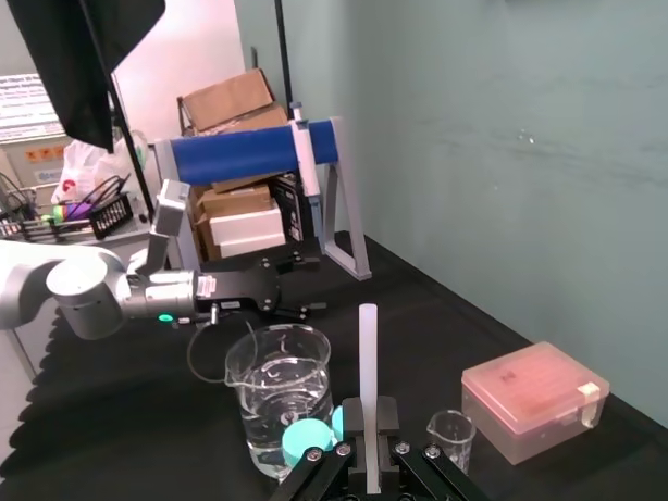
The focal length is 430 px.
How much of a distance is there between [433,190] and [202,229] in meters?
1.18

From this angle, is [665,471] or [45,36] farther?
[45,36]

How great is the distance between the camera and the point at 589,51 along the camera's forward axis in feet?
2.23

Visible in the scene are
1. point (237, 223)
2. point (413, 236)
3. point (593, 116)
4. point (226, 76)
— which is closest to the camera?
point (593, 116)

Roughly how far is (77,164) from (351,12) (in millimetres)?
1026

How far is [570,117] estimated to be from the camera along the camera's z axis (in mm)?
737

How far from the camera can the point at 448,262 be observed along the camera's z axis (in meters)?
1.18

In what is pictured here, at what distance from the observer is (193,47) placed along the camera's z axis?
99.04 inches

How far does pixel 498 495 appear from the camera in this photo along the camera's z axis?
37.1 centimetres

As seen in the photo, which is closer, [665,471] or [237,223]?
[665,471]

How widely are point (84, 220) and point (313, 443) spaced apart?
124.5cm

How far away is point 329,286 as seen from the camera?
0.76 metres

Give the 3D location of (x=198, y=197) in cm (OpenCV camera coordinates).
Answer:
(-68.2, -26.9, 217.8)

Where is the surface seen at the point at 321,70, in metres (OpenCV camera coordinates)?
(-0.047, -0.683, 1.625)

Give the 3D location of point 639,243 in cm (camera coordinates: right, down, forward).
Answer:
(49.5, -1.1, 67.7)

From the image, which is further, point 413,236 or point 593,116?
point 413,236

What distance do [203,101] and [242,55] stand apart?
3.212ft

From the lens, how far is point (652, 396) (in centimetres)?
71.9

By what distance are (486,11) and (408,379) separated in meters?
0.75

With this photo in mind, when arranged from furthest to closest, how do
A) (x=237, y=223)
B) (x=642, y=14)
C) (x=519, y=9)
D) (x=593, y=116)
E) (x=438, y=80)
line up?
(x=237, y=223)
(x=438, y=80)
(x=519, y=9)
(x=593, y=116)
(x=642, y=14)

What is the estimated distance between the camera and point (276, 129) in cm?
68.5

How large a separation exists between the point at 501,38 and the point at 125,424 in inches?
35.59

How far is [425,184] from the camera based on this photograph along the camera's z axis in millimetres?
1186
